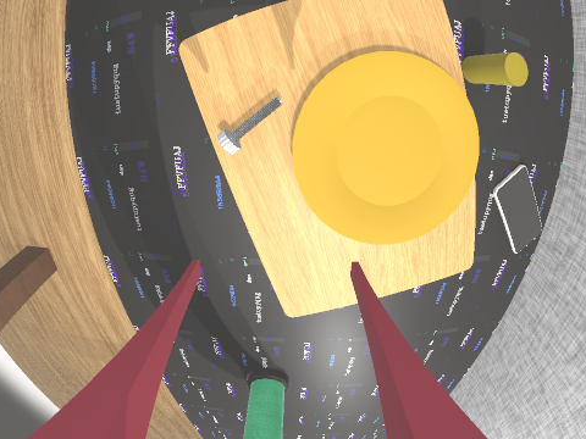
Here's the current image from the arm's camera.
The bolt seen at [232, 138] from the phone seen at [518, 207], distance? Measured in 3D, the distance from the bolt seen at [232, 138] to the phone seen at [518, 207] is 41.5cm.
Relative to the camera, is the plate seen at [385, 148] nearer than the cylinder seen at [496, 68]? no
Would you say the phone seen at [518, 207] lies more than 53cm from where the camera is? no
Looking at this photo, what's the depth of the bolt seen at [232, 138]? From the lens, the bolt seen at [232, 138] is about 28.3cm away.
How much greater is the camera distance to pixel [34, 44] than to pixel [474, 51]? The depth gap between pixel [474, 51] and the farther pixel [34, 44] is 47.8cm.
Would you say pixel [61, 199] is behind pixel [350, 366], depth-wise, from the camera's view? yes
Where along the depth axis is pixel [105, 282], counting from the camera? The camera sees pixel [105, 282] at a depth of 131.8cm.
